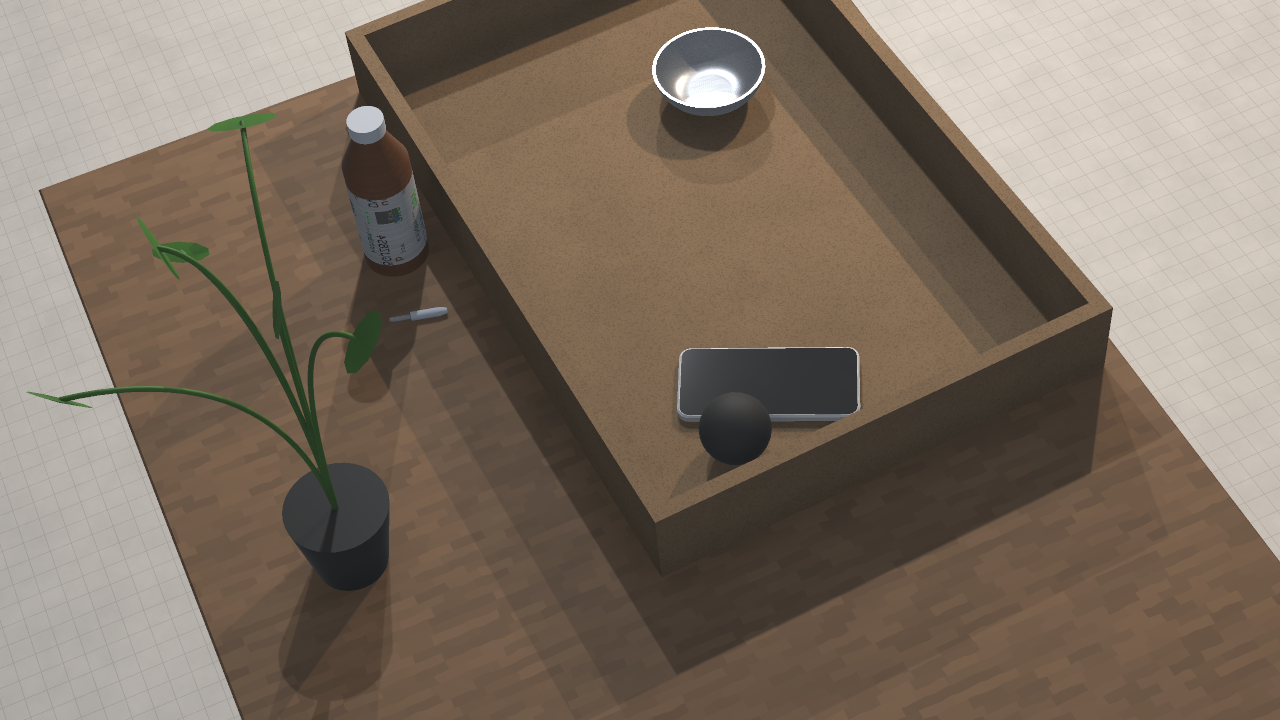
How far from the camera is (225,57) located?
3.099m

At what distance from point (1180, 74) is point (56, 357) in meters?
1.501

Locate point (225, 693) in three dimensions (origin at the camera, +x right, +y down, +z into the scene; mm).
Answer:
(-460, 370, 2476)

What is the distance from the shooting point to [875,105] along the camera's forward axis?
1.964 meters

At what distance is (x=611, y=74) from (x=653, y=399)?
0.372 m

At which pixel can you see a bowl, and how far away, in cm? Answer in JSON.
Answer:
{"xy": [708, 71], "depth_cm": 201.0}

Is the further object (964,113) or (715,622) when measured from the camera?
(964,113)

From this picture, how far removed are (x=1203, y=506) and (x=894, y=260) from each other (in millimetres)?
335

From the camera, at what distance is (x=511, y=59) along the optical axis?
204.3cm

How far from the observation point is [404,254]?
6.162 ft

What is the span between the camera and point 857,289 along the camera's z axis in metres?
1.848

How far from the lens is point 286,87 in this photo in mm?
3054

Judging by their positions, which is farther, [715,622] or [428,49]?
[428,49]

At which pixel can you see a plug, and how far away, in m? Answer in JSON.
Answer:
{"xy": [421, 314], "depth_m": 1.860}

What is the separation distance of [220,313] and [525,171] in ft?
0.960

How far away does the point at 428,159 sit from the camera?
6.151ft

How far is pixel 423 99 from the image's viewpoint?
2020mm

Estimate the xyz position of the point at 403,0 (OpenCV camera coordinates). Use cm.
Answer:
(-33.3, -50.7, 314.4)

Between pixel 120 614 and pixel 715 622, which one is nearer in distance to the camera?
pixel 715 622
